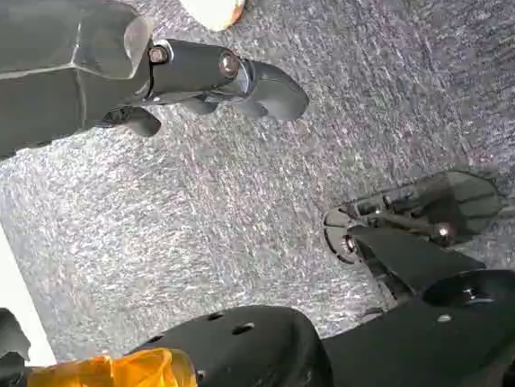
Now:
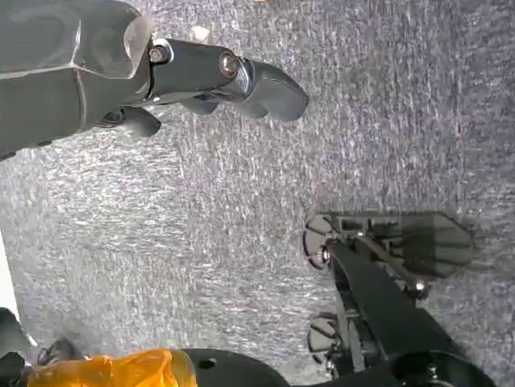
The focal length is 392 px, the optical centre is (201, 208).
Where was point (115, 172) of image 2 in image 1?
[132, 227]
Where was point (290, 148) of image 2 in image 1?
[288, 153]
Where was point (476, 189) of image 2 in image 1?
[480, 136]
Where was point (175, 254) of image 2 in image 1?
[207, 291]
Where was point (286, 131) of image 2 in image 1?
[279, 139]
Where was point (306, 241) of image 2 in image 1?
[329, 239]
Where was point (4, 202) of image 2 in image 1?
[37, 288]
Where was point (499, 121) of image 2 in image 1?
[477, 64]
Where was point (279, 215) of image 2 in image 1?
[296, 221]
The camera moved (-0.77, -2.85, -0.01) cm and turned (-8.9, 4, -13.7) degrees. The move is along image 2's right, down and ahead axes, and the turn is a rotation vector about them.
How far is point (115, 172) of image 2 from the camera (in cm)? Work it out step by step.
Match in image 1: (132, 227)
Lens distortion: small
Without the rotation = (132, 227) rotated by (8.9, -4, 13.7) degrees = (108, 146)
Disparity in y = 146 − 172 = -26 px
Pixels from centre = 146 − 208 = -62 px
Depth = (focal length × move down − pixels from centre × move ahead) / disparity = (392 × (-2.85) − (-62) × (-0.01)) / (-26) = (-1117.2 − 0.62) / (-26) = -1117.82 / (-26) = 43.0 cm
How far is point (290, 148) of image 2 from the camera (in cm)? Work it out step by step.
Match in image 1: (288, 153)
Lens distortion: small
Without the rotation = (288, 153) rotated by (8.9, -4, 13.7) degrees = (280, 110)
Disparity in y = 110 − 148 = -38 px
Pixels from centre = 110 − 208 = -98 px
Depth = (focal length × move down − pixels from centre × move ahead) / disparity = (392 × (-2.85) − (-98) × (-0.01)) / (-38) = (-1117.2 − 0.98) / (-38) = -1118.18 / (-38) = 29.4 cm
